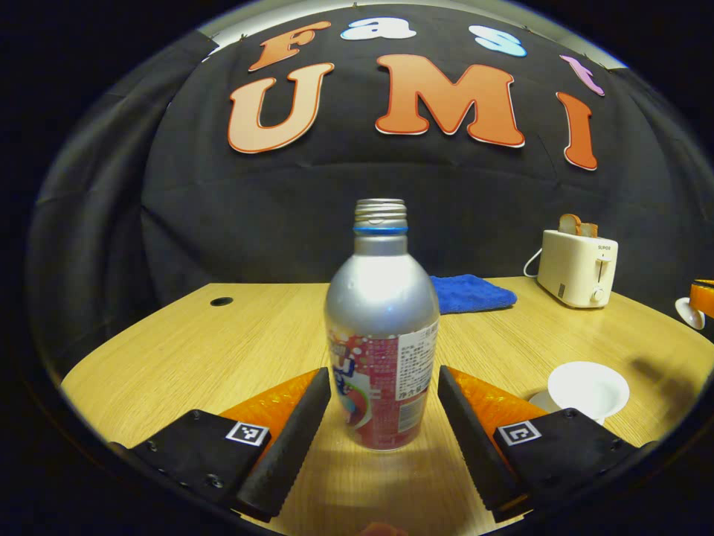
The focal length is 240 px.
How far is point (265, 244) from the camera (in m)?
0.508
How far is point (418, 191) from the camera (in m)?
0.476
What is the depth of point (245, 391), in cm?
18.5
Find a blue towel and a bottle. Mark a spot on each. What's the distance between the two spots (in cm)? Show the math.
Blue towel: pixel (469, 295), depth ≈ 40.1 cm
Bottle: pixel (380, 296), depth ≈ 10.2 cm
Gap across the image ≈ 16.5 cm
Depth gap = 40.1 − 10.2 = 29.9 cm
Distance = √(gap across the image² + depth gap²) = √(16.5² + 29.9²) = 34.2 cm
